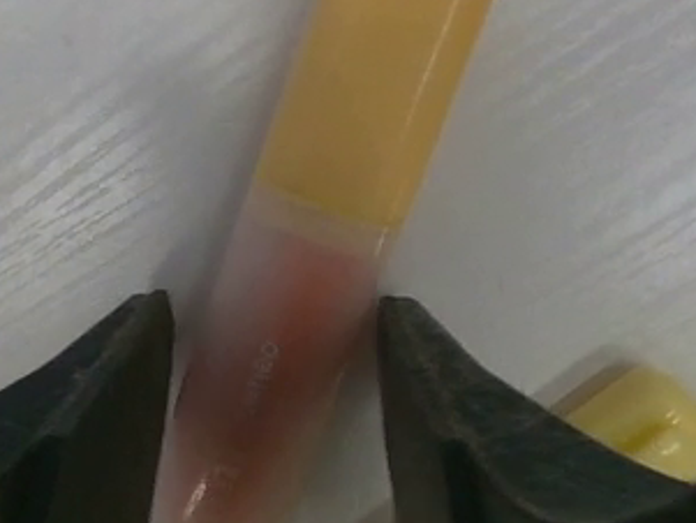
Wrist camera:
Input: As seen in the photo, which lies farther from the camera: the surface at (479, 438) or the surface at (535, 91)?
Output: the surface at (535, 91)
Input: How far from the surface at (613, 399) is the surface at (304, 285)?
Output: 5.2 cm
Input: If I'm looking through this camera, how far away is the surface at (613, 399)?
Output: 14.5 cm
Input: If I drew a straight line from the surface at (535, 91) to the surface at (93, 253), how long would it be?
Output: 7.5 cm
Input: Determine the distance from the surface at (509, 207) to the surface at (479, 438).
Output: 6.5 cm
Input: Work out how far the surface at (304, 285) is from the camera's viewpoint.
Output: 13.7 cm
